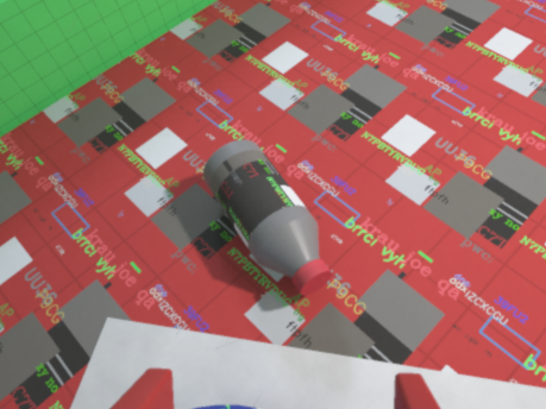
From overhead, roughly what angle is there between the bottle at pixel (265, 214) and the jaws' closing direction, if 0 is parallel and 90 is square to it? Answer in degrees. 56
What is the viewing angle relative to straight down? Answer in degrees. 34
